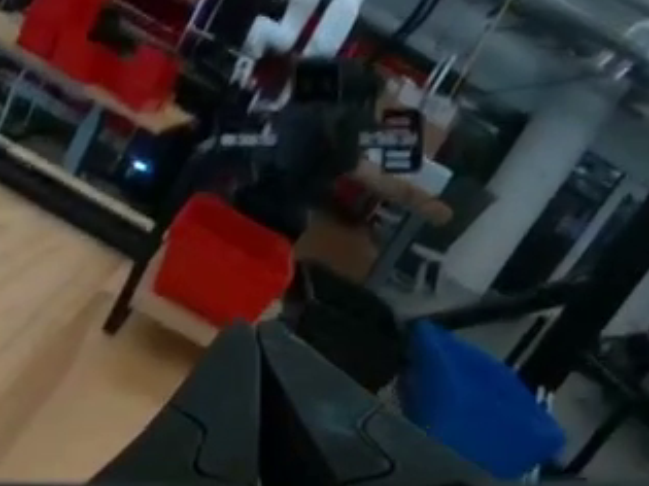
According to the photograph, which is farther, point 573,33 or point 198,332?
point 573,33

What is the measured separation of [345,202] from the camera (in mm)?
2900

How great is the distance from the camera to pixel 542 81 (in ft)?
15.609

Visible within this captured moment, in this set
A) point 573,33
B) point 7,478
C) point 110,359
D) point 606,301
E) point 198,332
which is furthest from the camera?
point 573,33

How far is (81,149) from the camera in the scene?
8.170 ft

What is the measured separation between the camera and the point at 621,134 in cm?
475.2

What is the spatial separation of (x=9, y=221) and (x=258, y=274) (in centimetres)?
28.7

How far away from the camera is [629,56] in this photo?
4698mm

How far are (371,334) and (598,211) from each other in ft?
14.930

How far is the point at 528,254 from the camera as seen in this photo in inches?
191.79

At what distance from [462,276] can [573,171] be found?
0.990 metres

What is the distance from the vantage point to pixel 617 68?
4.743 metres

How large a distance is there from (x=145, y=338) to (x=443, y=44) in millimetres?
4489

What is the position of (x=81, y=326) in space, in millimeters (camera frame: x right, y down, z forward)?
(-208, 72, 546)

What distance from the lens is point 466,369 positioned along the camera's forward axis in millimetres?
750

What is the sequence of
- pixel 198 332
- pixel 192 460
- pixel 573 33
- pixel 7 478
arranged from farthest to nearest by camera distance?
pixel 573 33
pixel 198 332
pixel 7 478
pixel 192 460

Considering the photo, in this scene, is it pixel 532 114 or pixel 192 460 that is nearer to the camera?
pixel 192 460

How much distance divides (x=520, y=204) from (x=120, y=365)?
4.561m

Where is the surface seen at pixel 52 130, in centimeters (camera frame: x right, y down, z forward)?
(-156.0, -64.9, 363.0)

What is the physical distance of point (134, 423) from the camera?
0.466 meters

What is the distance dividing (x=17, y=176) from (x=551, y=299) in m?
0.631

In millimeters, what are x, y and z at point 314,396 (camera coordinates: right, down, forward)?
(-2, 18, 79)
